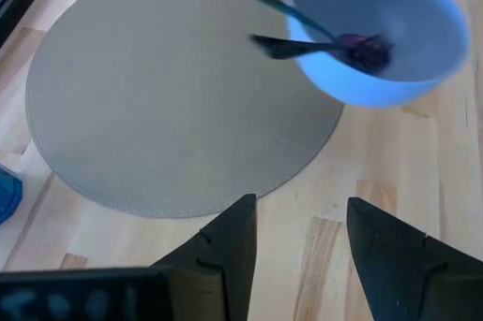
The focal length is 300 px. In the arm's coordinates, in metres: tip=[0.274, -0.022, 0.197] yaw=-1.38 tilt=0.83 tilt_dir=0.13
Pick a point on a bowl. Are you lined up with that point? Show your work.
Bowl: at (387, 41)
Going straight down, the gripper lands at: (277, 272)
Gap right in the picture ≈ 0.102 m
Gap up in the picture ≈ 0.200 m
Picture right, in the arm's axes = (cos(yaw), sin(yaw)) = (cos(-1.38), sin(-1.38)) = (0.190, -0.982)
Picture up, in the arm's axes = (-sin(yaw), cos(yaw)) = (0.982, 0.190)
Move = gap right × picture right + gap up × picture up = 0.102 × (0.190, -0.982) + 0.200 × (0.982, 0.190) = (0.216, -0.062) m
Goal = tip + move = (0.274, -0.022) + (0.216, -0.062) = (0.490, -0.084) m
Length of the move = √(0.216² + (-0.062)²) = 0.225 m
Lined up (within 0.02 m)? 0.225 ≥ 0.02, so no
